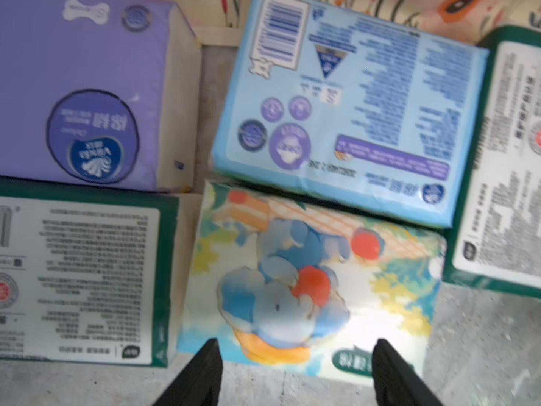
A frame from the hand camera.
Along its longest axis, the light blue pack measures fourteen centimetres.
The range from the camera to the light blue pack is fourteen centimetres.
